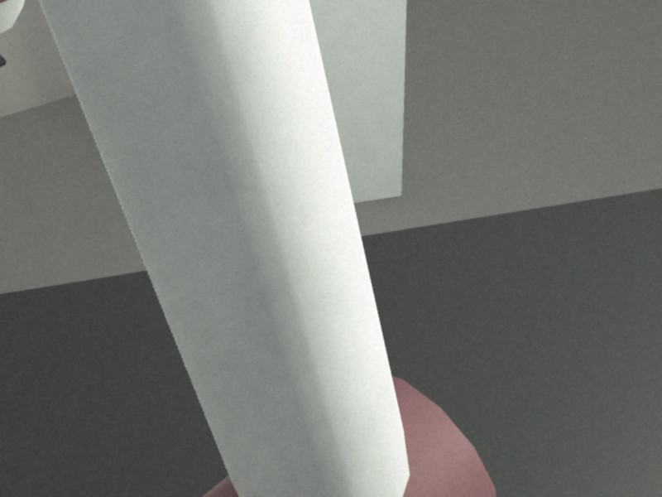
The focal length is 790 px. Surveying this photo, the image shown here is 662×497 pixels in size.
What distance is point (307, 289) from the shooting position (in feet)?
0.894

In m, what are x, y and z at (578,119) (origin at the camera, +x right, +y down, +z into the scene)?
(0.669, -0.348, 2.145)

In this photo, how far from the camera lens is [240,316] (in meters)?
0.270

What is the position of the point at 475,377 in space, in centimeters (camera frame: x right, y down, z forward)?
(12.4, 11.1, 68.0)

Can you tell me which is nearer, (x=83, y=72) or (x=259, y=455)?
(x=83, y=72)

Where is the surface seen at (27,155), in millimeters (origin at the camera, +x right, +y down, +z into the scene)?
(-813, -249, 2123)

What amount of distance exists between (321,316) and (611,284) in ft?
1.793

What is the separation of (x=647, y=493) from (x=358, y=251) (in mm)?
419

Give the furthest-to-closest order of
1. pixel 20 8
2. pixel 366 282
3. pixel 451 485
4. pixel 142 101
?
pixel 20 8
pixel 451 485
pixel 366 282
pixel 142 101

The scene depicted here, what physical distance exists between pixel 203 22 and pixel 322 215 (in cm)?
7.7

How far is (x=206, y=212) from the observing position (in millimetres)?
248

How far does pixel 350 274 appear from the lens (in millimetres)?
288

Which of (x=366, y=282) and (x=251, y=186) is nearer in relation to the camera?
(x=251, y=186)

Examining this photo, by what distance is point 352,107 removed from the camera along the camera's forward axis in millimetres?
1733

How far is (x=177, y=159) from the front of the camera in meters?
0.239

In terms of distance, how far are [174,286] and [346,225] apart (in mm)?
64

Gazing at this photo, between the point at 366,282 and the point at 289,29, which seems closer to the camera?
the point at 289,29

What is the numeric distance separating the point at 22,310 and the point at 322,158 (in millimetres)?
585

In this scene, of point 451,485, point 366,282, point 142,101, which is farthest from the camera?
point 451,485

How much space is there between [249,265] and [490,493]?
189 mm

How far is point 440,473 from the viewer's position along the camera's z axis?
0.362 meters

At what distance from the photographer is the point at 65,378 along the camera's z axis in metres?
0.697

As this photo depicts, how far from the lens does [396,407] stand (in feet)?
1.147
